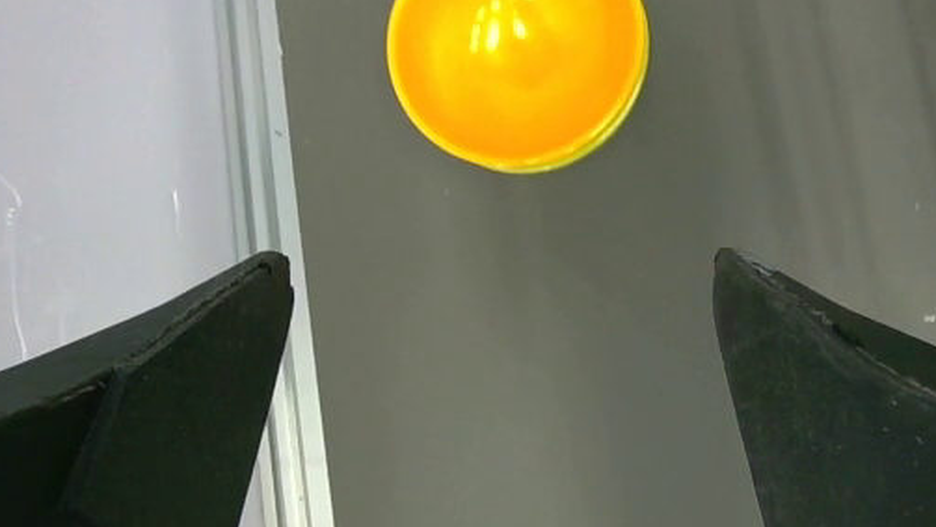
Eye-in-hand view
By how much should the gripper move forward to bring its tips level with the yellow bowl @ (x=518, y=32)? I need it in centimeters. 18.8 cm
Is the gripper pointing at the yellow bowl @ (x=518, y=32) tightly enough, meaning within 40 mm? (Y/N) N
